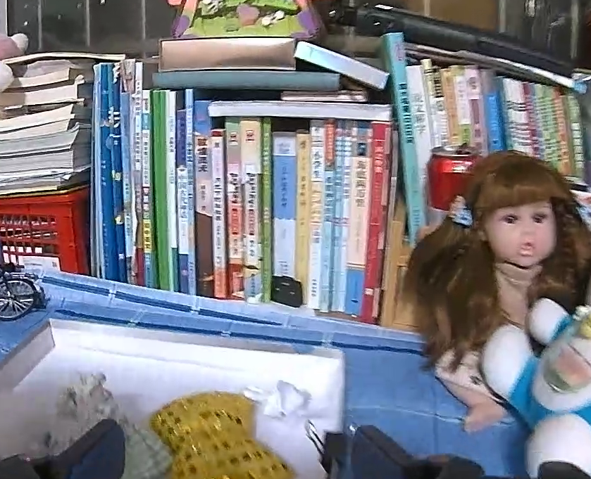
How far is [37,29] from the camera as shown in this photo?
881mm

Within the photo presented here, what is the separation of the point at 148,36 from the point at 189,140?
0.381m

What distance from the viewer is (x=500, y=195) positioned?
44.1cm

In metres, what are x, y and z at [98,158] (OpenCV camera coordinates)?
(-0.232, -0.101, 0.594)

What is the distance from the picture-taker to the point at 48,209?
59.6 cm

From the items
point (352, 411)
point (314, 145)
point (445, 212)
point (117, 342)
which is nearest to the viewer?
point (352, 411)

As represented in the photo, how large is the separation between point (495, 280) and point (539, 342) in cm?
7.0

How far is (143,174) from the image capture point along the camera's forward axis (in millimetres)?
602

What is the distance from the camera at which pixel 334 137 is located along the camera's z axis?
578 millimetres

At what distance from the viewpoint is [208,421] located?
1.146ft

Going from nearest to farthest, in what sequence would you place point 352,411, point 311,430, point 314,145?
point 311,430 → point 352,411 → point 314,145

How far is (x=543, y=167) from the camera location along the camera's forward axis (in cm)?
43.1

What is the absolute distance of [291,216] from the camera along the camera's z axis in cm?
62.7

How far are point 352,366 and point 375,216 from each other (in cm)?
17.3

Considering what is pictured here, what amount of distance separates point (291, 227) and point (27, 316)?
336 millimetres

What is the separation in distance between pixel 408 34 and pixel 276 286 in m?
0.345

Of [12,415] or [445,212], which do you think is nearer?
[12,415]

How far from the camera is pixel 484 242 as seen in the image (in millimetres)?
467

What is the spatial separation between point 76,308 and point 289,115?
1.102ft

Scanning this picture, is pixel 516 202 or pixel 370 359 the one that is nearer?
pixel 516 202

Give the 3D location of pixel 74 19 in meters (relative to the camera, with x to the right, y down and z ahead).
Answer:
(-0.402, -0.430, 0.869)

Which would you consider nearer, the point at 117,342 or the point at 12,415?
the point at 12,415

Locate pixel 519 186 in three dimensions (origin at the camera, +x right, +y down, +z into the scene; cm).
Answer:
(19.8, -5.1, 43.4)
